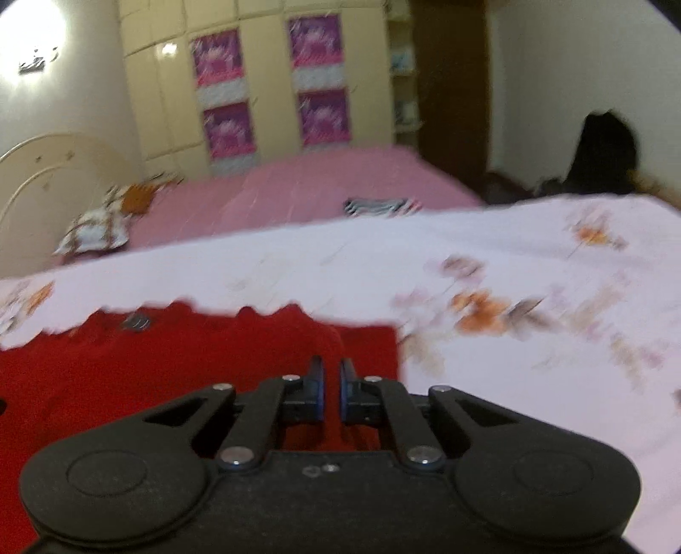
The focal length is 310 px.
Quick check: how far is the spot at pixel (415, 353) from the spot at pixel (137, 98) in m? Digits only.
=> 2.69
Give me the depth of the spot at pixel (415, 353). Use m. Digits only.
=> 0.21
In three-dimensional space, how far apart are the spot at pixel (392, 290) and the spot at pixel (482, 124) in m? Digits only.
=> 3.14
Is the camera more than 3 metres away from the spot at pixel (137, 226)?
=> no
depth from camera for the spot at pixel (137, 98)
Use m. Digits only.
=> 1.79
